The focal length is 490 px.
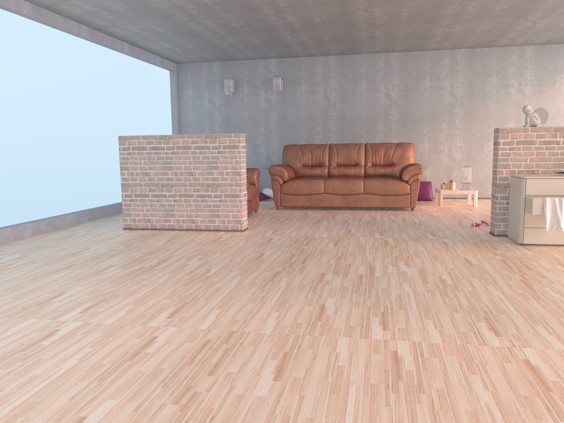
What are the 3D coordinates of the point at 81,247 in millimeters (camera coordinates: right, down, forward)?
(-1870, 337, 4561)

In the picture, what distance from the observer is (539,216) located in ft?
14.0

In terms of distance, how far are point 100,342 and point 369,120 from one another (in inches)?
274

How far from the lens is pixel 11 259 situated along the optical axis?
4.11 m

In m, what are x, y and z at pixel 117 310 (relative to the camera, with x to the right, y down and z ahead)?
(-0.92, 0.56, 2.73)

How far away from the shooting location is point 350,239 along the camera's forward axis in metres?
4.77

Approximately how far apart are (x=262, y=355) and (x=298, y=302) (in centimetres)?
76

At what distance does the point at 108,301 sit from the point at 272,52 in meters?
6.11

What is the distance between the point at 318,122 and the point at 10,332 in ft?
22.5

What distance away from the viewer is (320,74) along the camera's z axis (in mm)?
8500

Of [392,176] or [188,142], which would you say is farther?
[392,176]

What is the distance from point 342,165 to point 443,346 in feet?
18.4

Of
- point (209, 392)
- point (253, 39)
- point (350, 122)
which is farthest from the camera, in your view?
point (350, 122)

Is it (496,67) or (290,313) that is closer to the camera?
(290,313)

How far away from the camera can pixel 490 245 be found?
438 cm

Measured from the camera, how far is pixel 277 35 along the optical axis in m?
6.86

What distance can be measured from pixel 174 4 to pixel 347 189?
327 cm

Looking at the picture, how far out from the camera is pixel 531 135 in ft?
15.2

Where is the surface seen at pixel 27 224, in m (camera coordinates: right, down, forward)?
(-2.71, 0.14, 5.19)

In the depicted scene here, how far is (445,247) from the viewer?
14.2ft

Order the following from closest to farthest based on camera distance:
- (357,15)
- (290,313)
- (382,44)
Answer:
1. (290,313)
2. (357,15)
3. (382,44)

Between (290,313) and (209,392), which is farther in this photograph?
(290,313)

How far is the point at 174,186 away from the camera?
17.7ft
